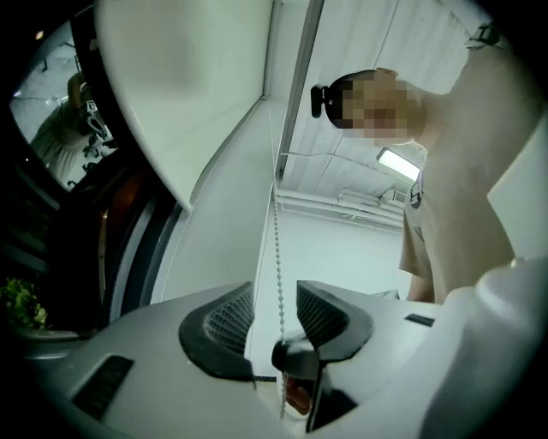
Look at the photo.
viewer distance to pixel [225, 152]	46cm
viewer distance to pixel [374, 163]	151cm
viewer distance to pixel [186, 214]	32cm
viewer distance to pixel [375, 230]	229cm
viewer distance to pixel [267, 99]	82cm
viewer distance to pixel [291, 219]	213cm
